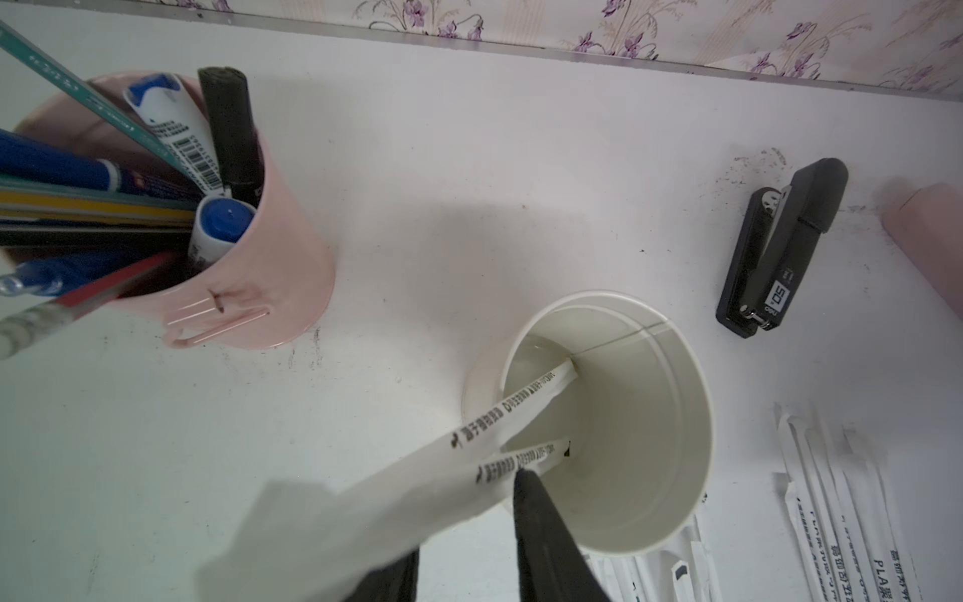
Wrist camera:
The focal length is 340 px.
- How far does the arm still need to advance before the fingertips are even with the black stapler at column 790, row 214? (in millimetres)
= 213
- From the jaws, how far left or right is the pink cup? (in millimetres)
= left 103
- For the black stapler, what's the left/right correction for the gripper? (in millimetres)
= right 259
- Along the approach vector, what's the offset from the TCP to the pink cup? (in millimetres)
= 79
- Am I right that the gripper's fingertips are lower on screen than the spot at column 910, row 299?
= yes
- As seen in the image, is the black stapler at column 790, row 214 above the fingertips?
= yes
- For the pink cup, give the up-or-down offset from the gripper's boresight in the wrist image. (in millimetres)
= up 15
